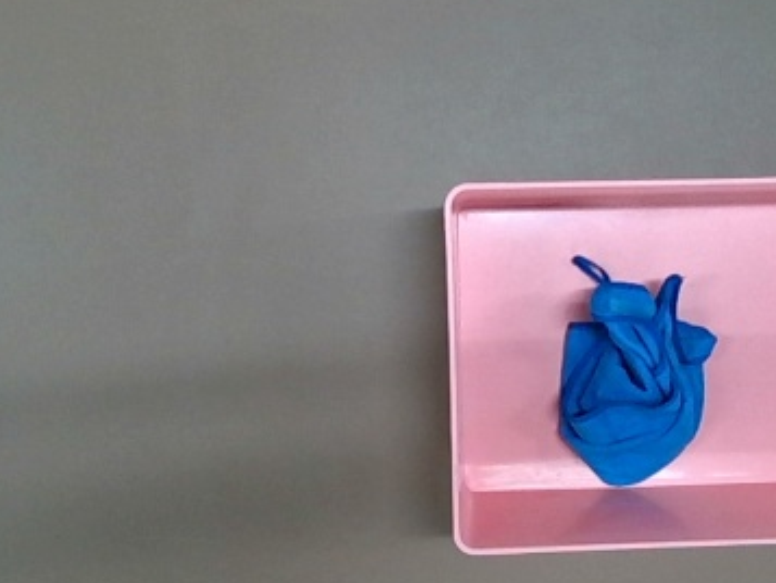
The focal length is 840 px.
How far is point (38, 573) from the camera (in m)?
0.654
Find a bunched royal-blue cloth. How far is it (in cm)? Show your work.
Position in the image: (631, 388)
Endpoints: (622, 487), (646, 288)
Size in pixels = √((646 − 622)² + (487 − 288)²) = 200 px
True size ≈ 15.3 cm
Depth = focal length × true size / size in pixels = 840 × 15.3 / 200 = 64.3 cm
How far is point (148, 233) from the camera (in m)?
0.624
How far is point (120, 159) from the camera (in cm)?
61.8
